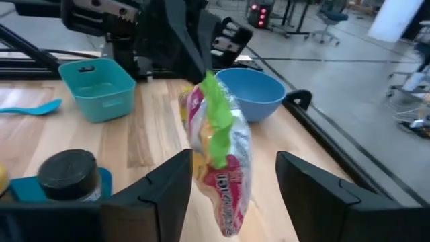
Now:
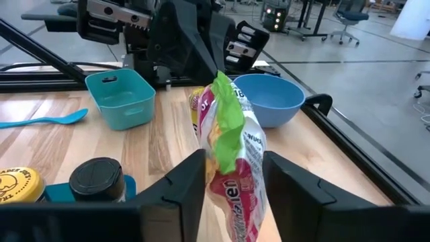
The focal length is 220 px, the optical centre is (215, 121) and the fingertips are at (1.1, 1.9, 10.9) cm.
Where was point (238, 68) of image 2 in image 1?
[222, 63]
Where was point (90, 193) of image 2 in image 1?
[61, 187]
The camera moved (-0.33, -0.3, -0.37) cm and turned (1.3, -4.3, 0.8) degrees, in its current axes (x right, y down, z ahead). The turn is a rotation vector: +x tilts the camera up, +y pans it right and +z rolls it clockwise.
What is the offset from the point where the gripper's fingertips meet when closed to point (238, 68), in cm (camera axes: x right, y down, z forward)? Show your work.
In image 1: (222, 63)
Lens distortion: small
Corrected for the turn = (222, 63) rotated by (-1.3, 4.3, -0.8) degrees = (238, 68)
Parallax in x = 238 - 238 = 0 px, too small to triangulate
Estimated depth: about 26.6 cm
Right of the camera = (x - centre x) * depth / focal length = (238 - 215) * 26.6 / 220 = 2.8 cm
Down from the camera = (y - centre y) * depth / focal length = (68 - 121) * 26.6 / 220 = -6.4 cm
Offset = (right, down, depth) - fingertips = (2.8, -6.4, 26.6) - (1.1, 1.9, 10.9) = (1.7, -8.3, 15.7) cm
Between the fingers? no
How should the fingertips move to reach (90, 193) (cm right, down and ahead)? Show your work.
In image 1: (61, 187)
Lens distortion: small
Corrected for the turn = (61, 187) rotated by (-1.3, 4.3, -0.8) degrees = (84, 191)
Parallax in x = 84 - 90 = -6 px, too small to triangulate
Estimated depth: about 18.5 cm
Right of the camera = (x - centre x) * depth / focal length = (90 - 215) * 18.5 / 220 = -10.5 cm
Down from the camera = (y - centre y) * depth / focal length = (193 - 121) * 18.5 / 220 = 6.1 cm
Offset = (right, down, depth) - fingertips = (-10.5, 6.1, 18.5) - (1.1, 1.9, 10.9) = (-11.6, 4.2, 7.6) cm
Between the fingers? no
